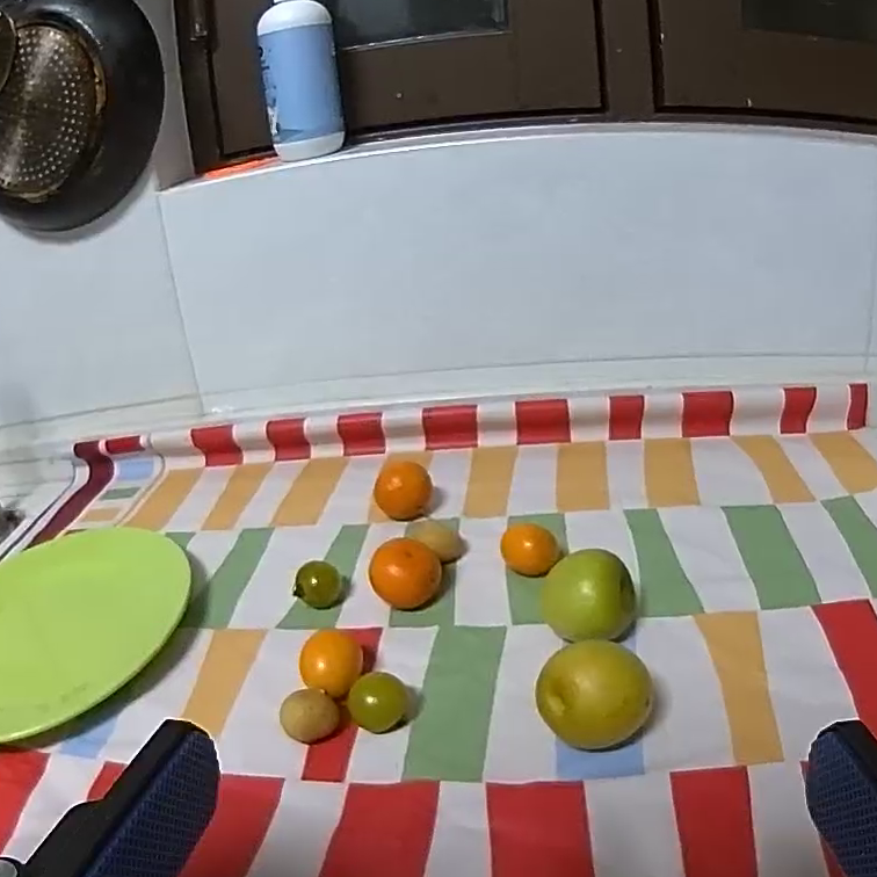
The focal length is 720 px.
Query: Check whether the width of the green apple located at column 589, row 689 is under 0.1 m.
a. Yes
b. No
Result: a
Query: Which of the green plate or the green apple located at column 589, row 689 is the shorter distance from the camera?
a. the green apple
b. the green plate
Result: a
